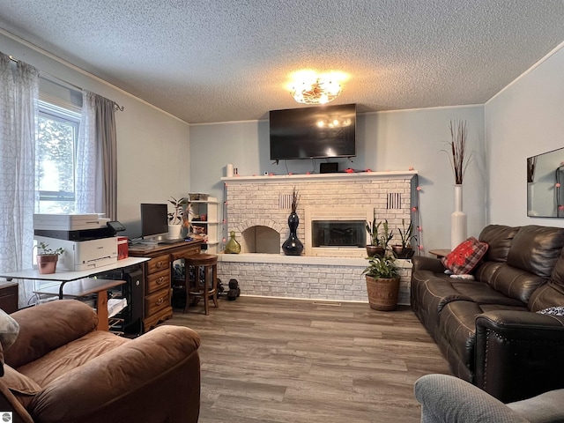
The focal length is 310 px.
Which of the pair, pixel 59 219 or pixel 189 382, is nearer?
pixel 189 382

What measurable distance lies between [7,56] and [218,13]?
1533mm

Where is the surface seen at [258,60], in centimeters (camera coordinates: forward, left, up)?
(270, 21, 133)

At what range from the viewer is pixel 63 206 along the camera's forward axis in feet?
9.04

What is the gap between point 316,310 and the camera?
3.60 meters

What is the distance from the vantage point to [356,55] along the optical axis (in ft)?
8.57

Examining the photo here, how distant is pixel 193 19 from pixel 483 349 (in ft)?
8.73

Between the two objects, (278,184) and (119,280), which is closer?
(119,280)

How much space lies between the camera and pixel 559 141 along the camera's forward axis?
8.27 ft

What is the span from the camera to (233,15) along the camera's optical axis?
6.75 ft

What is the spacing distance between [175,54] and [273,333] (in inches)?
104

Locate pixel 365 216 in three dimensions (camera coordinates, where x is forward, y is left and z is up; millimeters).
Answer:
(4199, -1142, -66)

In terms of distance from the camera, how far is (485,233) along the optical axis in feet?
11.0

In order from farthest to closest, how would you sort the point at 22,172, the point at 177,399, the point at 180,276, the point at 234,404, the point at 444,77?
the point at 180,276
the point at 444,77
the point at 22,172
the point at 234,404
the point at 177,399

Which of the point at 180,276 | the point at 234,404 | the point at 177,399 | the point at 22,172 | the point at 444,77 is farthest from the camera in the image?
the point at 180,276

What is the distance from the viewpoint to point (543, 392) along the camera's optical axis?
4.64ft

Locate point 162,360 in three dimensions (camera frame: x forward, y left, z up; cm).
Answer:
(120, 47, -59)

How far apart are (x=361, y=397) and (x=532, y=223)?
7.77 ft

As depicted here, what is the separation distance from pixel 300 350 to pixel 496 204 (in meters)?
2.95

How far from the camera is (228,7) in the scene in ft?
6.48

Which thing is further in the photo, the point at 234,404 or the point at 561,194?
the point at 561,194

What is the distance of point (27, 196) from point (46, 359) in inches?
55.7

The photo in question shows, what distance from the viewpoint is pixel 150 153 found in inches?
153
